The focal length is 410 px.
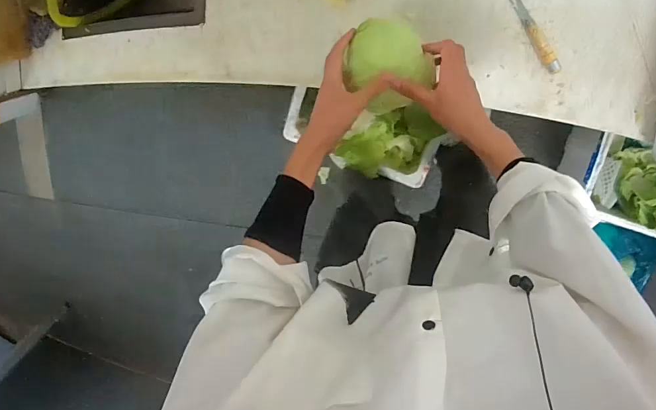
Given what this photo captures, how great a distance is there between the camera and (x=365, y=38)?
51.7 cm

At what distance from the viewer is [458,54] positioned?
0.50 meters

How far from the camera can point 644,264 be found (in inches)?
49.39

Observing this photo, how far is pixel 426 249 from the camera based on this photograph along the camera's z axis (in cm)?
55.0

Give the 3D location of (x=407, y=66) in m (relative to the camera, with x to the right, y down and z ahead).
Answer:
(0.099, -0.179, 0.497)

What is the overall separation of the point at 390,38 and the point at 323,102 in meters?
0.13

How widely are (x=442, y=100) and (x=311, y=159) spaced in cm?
17.8

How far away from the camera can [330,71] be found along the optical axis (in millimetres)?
525

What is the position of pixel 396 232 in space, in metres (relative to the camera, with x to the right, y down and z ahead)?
(0.100, 0.040, 0.590)

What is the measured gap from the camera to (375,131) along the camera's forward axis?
109.4cm

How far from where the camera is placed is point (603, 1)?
1.648 feet

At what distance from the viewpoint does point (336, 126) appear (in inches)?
19.46

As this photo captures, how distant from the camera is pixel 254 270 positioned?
0.41 meters

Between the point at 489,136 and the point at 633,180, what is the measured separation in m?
1.00

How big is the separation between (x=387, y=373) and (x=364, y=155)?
0.86 meters

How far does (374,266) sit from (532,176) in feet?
0.77

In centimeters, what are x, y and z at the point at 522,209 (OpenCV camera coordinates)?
(21.6, 0.5, 41.7)
